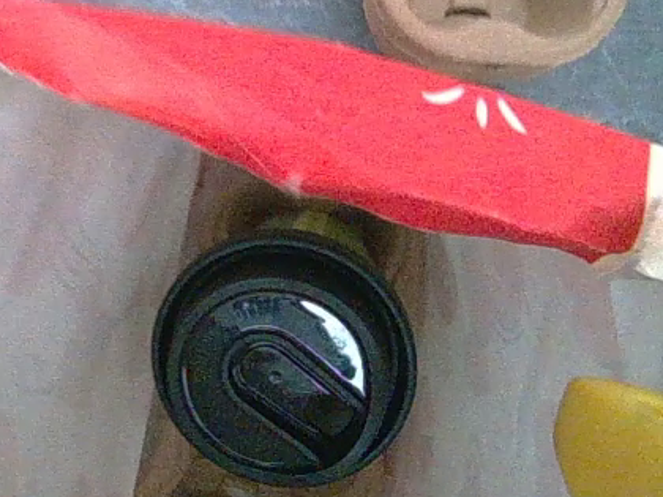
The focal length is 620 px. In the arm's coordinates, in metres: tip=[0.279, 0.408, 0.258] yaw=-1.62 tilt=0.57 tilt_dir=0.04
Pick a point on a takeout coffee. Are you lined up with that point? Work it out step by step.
Takeout coffee: pixel (284, 377)
Going straight down, the gripper lands at: (264, 324)
Offset right in the picture ≈ 0.007 m
Offset up in the picture ≈ -0.016 m
Picture right, in the arm's axes = (cos(yaw), sin(yaw)) = (cos(-1.62), sin(-1.62)) = (-0.049, -0.999)
Picture up, in the arm's axes = (-sin(yaw), cos(yaw)) = (0.999, -0.049)
Move = offset right · picture right + offset up · picture up = 0.007 · (-0.049, -0.999) + (-0.016) · (0.999, -0.049) = (-0.016, -0.006) m
Goal = tip + move = (0.279, 0.408) + (-0.016, -0.006) = (0.263, 0.402) m
Distance to move = √((-0.016)² + (-0.006)²) = 0.017 m
Lined up (within 0.02 m)? 0.017 < 0.02, so yes
